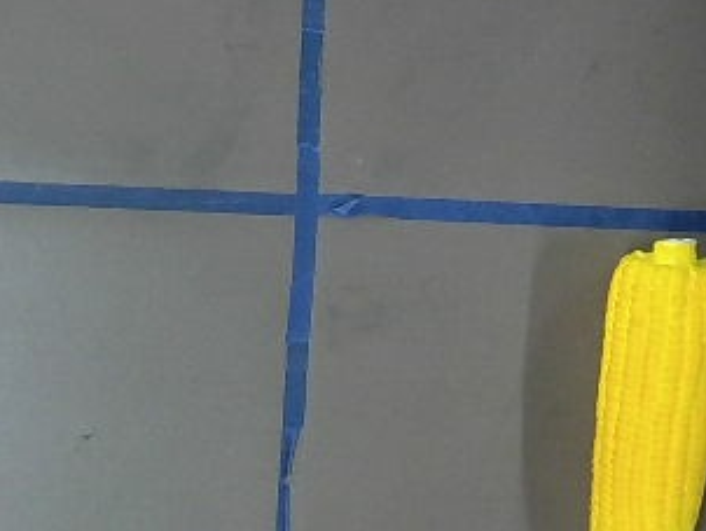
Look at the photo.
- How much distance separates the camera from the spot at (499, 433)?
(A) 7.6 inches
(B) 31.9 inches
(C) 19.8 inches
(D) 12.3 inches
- (C) 19.8 inches
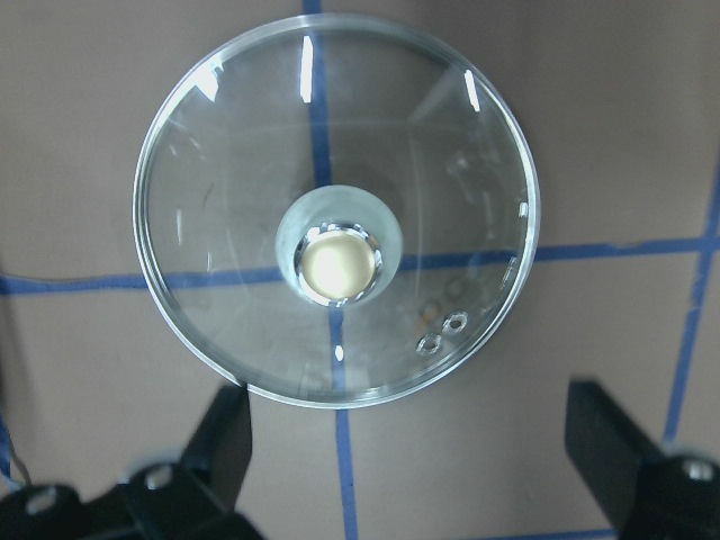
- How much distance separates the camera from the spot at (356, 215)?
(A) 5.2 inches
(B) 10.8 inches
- (B) 10.8 inches
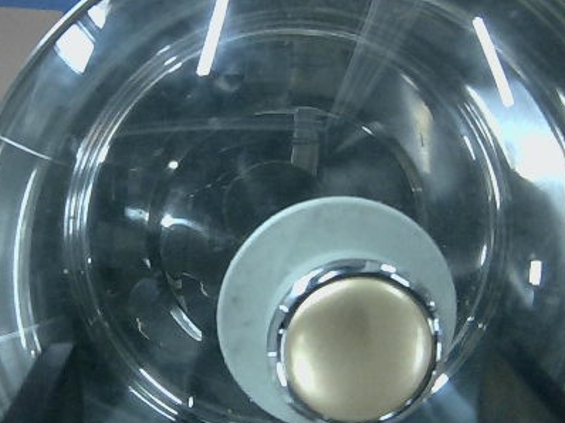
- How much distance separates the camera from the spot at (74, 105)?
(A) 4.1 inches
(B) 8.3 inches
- (B) 8.3 inches
